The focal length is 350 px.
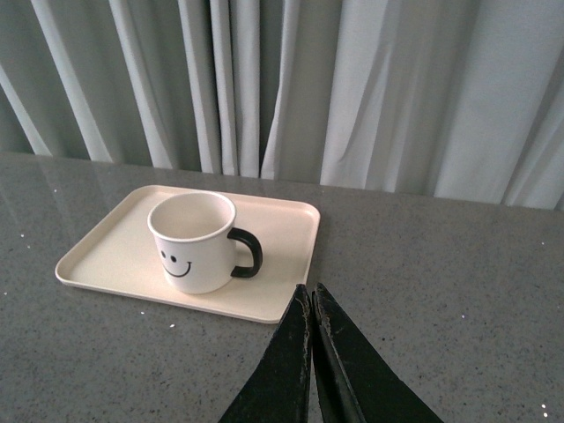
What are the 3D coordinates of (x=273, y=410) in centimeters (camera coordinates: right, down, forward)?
(-0.1, 3.2, 5.8)

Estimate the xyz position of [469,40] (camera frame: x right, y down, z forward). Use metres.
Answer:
(0.240, -0.224, 0.446)

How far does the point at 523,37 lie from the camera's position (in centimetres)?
41.0

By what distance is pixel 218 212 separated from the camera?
42.2cm

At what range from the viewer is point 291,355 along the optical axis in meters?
0.070

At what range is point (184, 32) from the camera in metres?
0.503

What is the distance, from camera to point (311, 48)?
48.9 cm

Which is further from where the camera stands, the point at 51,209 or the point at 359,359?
the point at 51,209

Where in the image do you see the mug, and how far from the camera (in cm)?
[195, 242], 35.0 cm

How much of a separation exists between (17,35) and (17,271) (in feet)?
1.404

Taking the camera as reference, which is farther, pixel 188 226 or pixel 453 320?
pixel 188 226

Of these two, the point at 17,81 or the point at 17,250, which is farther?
the point at 17,81

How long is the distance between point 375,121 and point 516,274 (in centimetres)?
27.1

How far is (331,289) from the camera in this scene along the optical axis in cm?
41.3

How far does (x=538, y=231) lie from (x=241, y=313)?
444mm

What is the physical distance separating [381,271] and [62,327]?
36.6 centimetres

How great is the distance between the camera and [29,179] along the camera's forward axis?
0.639 m

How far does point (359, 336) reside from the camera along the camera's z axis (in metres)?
0.077
